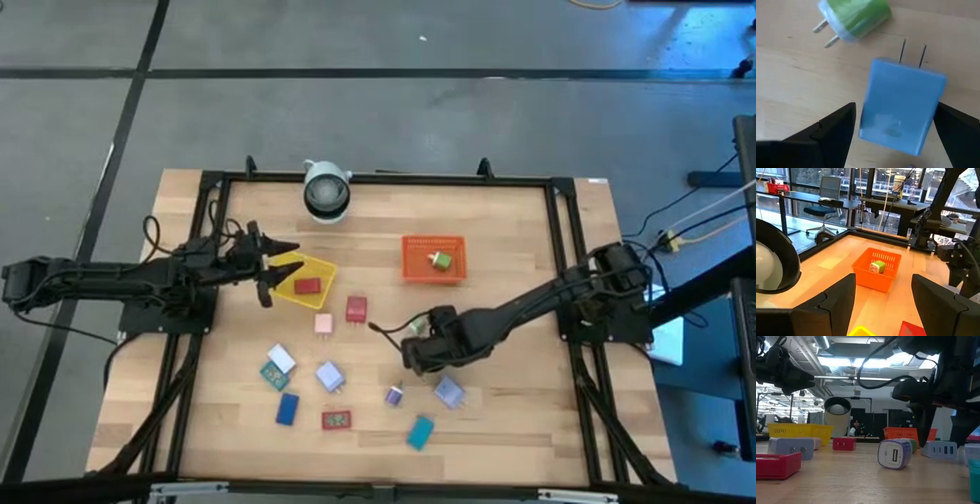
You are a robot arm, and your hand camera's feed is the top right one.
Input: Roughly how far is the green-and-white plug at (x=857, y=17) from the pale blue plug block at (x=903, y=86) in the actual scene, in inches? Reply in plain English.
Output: The Euclidean distance from the green-and-white plug at (x=857, y=17) to the pale blue plug block at (x=903, y=86) measures 1.9 in.
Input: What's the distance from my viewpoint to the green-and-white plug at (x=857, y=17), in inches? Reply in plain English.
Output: The green-and-white plug at (x=857, y=17) sits 3.4 in from the camera.
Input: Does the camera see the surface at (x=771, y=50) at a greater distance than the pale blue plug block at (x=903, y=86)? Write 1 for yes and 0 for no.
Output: 1
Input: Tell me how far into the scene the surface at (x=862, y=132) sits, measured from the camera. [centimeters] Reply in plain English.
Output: In this image, the depth of the surface at (x=862, y=132) is roughly 9.6 cm.
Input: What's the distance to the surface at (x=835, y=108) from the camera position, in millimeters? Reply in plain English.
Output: Seen from the camera, the surface at (x=835, y=108) lies at a depth of 135 mm.
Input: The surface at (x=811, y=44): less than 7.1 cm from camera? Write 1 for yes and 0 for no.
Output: 0
